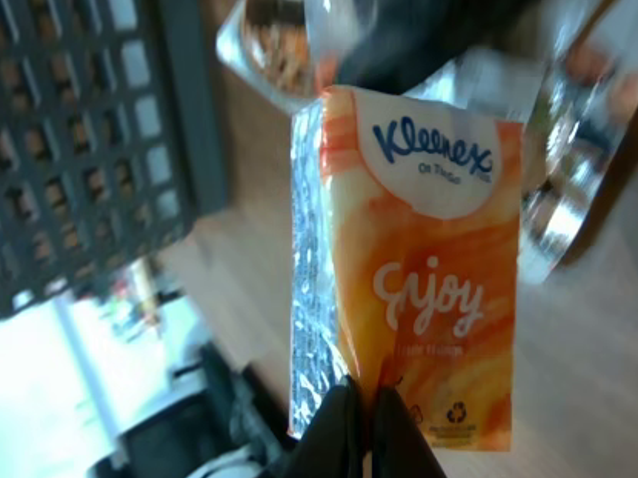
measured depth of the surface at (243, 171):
379 mm.
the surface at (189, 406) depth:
2265 mm.
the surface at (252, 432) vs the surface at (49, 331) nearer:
The surface at (252, 432).
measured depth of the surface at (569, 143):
128 mm.
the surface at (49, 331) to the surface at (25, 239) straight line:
1989 mm.
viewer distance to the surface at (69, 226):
357 mm.
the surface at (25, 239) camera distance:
342 mm.
